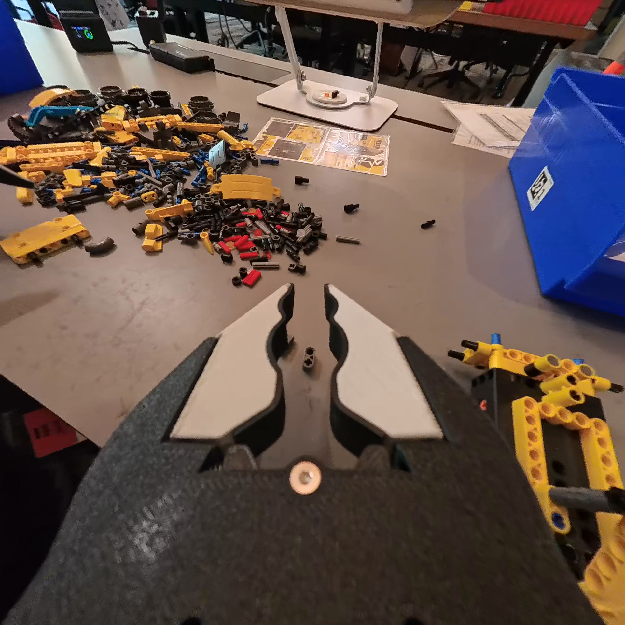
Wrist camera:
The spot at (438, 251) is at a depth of 10.2 inches.
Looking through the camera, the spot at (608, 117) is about 12.4 inches away.
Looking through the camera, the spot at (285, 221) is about 10.4 inches away.
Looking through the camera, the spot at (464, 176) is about 13.8 inches away.
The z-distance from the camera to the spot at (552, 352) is 7.8 inches.
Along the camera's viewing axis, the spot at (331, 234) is 10.4 inches out.
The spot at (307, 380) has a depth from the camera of 6.8 inches.
